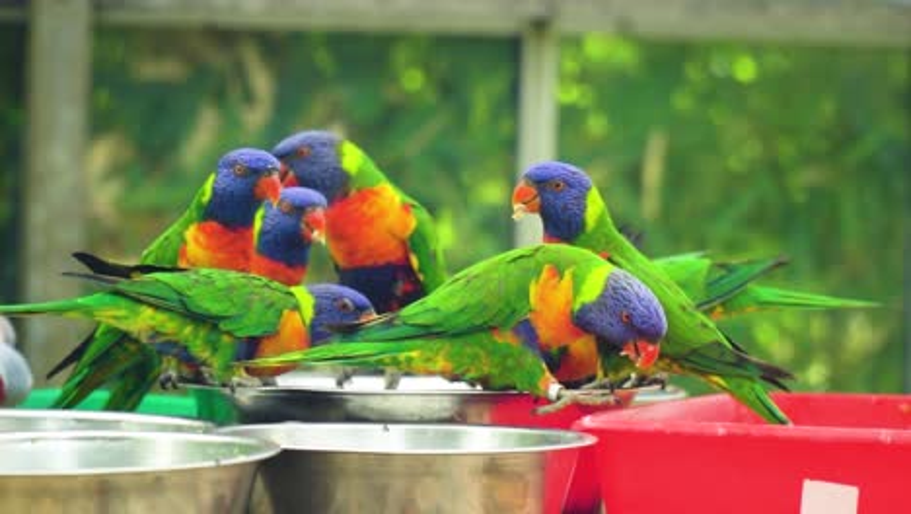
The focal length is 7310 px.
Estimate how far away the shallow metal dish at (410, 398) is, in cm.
523.0
